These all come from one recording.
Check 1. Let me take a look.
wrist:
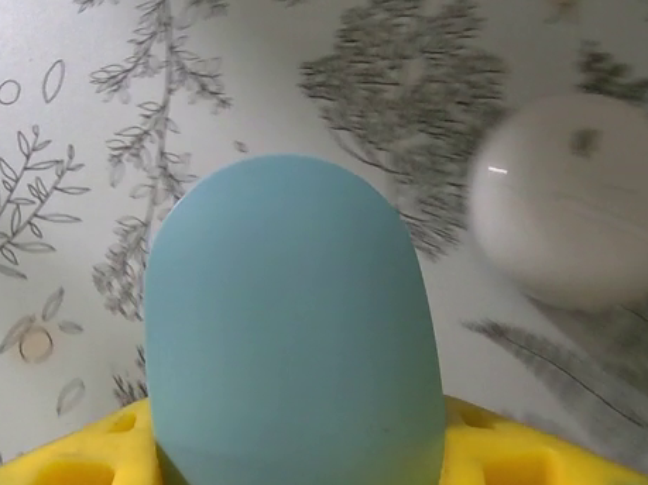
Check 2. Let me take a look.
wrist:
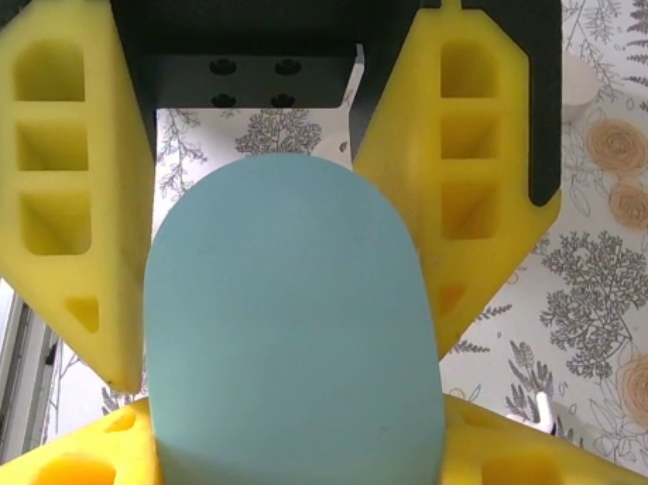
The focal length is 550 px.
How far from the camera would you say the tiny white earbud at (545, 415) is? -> 27.2 cm
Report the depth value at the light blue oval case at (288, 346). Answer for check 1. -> 7.3 cm
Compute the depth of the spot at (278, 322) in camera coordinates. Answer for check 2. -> 7.4 cm
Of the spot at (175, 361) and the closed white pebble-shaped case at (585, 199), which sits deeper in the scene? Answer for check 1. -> The closed white pebble-shaped case at (585, 199)
